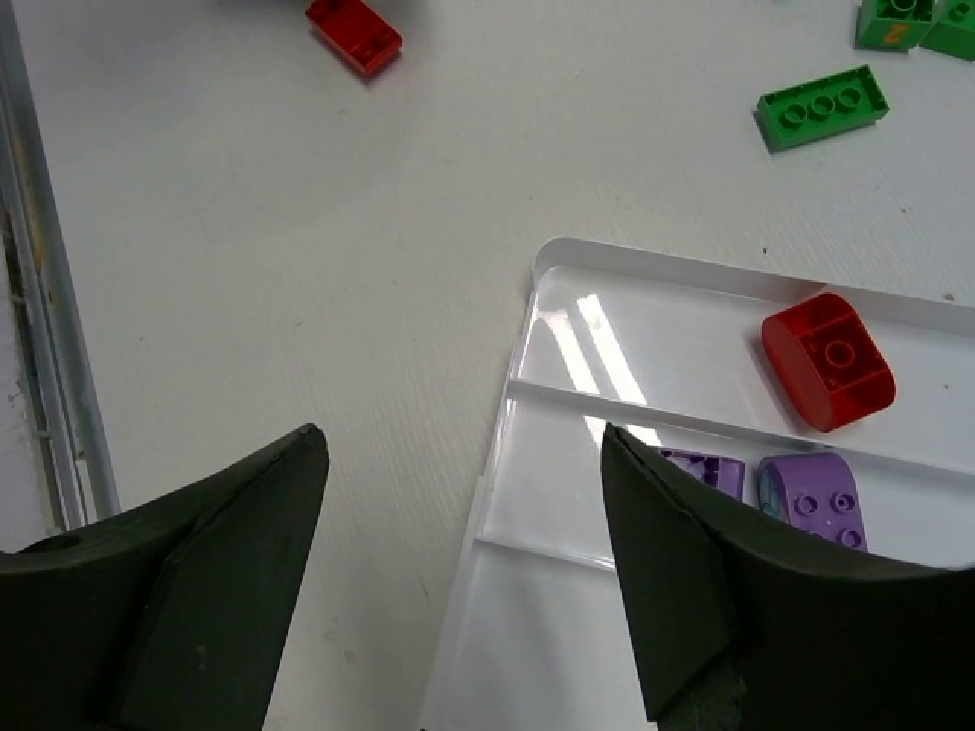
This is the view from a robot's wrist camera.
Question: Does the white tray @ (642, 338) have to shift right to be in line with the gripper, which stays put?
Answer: no

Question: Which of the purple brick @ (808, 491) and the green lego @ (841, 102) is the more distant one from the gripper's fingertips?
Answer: the green lego

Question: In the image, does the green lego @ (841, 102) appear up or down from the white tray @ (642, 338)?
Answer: up

